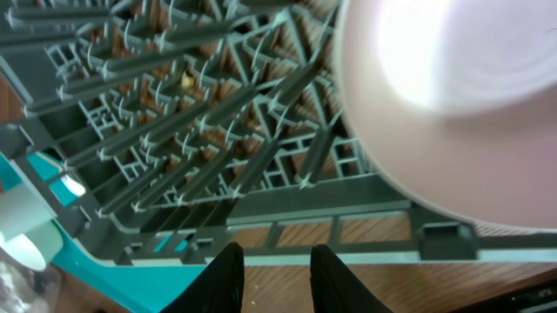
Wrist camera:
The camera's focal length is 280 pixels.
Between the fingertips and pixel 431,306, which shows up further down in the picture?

pixel 431,306

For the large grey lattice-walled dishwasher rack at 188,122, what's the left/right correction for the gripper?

0.085 meters to the left

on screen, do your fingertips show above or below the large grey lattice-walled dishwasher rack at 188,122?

below

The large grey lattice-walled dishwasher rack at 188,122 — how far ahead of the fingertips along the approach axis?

0.186 meters

